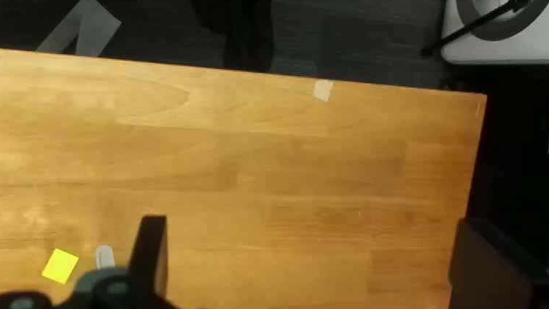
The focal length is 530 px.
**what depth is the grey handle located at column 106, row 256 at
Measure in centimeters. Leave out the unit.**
55.7

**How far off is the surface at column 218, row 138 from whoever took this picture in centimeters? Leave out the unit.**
64.4

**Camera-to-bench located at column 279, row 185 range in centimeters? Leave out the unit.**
68.6

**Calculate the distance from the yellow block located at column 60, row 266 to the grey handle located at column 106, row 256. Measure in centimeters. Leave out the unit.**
5.7

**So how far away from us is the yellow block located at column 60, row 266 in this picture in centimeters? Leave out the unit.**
56.6

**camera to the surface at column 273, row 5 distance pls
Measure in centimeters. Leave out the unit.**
149.1

